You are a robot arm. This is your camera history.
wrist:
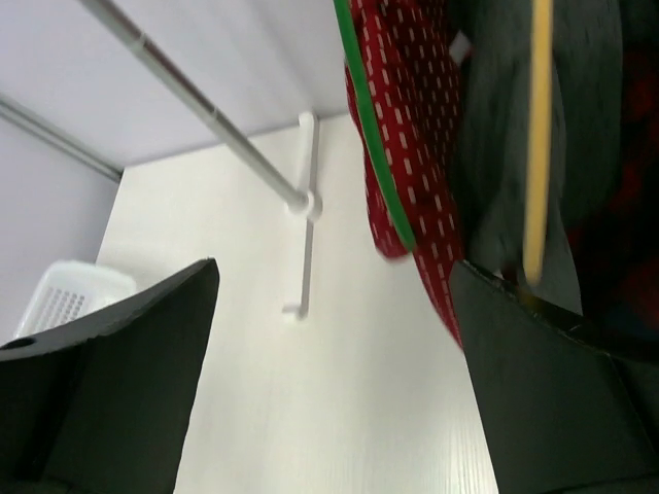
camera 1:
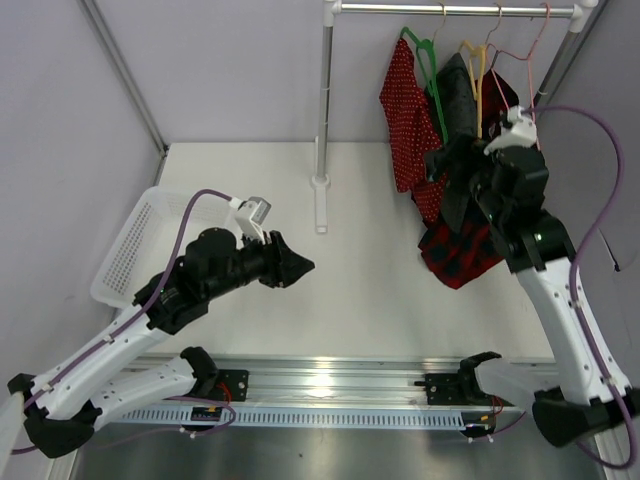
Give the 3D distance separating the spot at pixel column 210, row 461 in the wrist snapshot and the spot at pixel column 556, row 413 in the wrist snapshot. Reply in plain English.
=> roughly 0.61 m
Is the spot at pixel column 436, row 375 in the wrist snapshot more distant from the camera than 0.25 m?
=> yes
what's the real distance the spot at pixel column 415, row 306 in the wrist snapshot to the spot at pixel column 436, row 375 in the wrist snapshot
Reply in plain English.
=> Around 0.09 m, point to point.
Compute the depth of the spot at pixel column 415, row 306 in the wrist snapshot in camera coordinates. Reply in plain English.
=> About 0.54 m.
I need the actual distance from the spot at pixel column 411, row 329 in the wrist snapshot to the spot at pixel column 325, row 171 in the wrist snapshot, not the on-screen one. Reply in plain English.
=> 0.32 m
